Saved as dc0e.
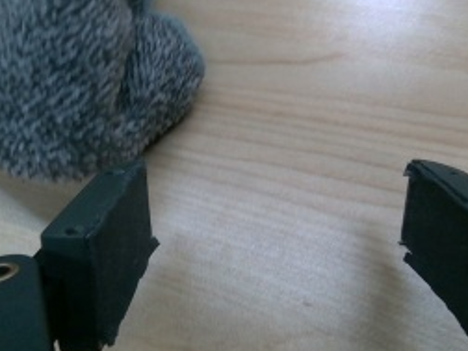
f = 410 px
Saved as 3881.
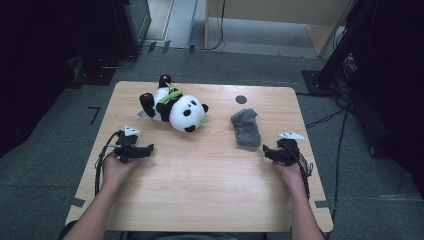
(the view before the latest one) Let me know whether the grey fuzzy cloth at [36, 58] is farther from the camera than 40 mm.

Yes.

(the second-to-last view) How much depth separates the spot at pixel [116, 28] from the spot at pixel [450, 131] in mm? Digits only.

26

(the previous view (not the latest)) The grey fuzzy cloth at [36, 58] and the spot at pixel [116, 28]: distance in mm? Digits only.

21

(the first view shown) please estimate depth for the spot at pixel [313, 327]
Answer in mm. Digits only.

108

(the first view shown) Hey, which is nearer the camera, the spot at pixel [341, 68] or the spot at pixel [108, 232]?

spot at pixel [108, 232]

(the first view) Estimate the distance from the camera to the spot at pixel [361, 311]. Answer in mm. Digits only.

109

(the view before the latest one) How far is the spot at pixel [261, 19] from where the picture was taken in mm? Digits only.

157

